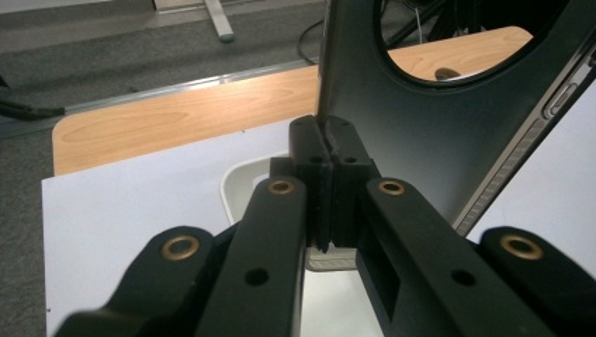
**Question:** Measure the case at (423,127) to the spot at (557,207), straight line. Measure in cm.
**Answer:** 33.7cm

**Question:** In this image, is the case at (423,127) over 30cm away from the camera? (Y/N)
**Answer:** N

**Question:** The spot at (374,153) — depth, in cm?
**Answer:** 14.7cm

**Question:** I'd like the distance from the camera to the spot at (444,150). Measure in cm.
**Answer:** 14.9cm

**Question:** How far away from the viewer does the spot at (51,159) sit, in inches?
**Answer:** 39.4in

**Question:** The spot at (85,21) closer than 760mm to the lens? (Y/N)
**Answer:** N

